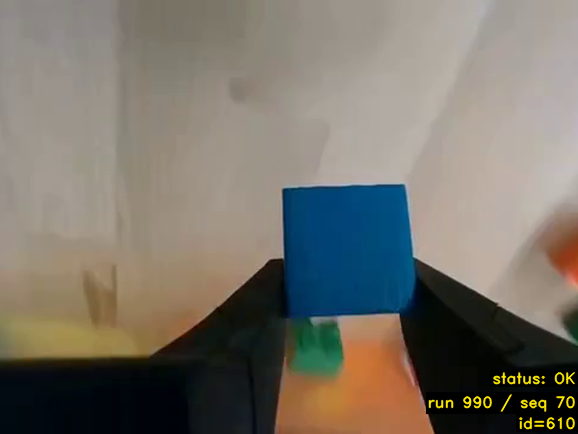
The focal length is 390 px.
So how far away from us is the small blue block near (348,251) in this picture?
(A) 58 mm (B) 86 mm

(B)

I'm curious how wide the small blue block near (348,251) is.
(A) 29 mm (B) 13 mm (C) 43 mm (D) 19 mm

(A)

